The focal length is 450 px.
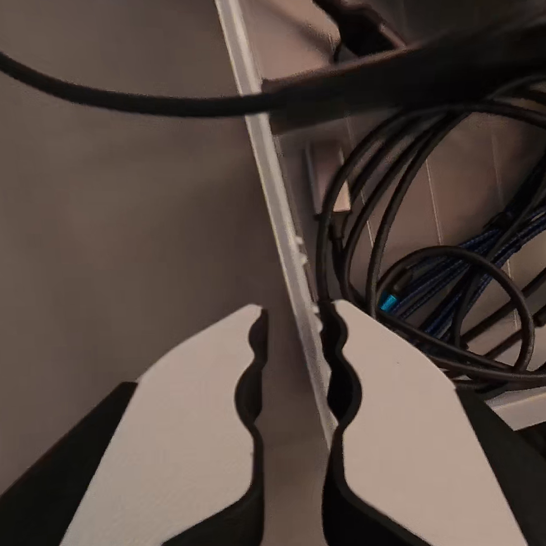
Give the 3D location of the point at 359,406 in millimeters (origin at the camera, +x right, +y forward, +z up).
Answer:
(18, 85, -27)

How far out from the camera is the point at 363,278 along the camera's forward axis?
0.739 feet

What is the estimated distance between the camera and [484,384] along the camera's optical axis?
0.18 metres

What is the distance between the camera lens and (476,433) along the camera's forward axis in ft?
0.25

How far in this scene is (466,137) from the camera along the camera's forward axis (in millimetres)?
225

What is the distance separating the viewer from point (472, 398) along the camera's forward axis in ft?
0.28

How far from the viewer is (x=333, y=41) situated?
0.711ft

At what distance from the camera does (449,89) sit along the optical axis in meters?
0.19

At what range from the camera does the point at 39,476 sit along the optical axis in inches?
2.83

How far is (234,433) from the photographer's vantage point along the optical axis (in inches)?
3.12
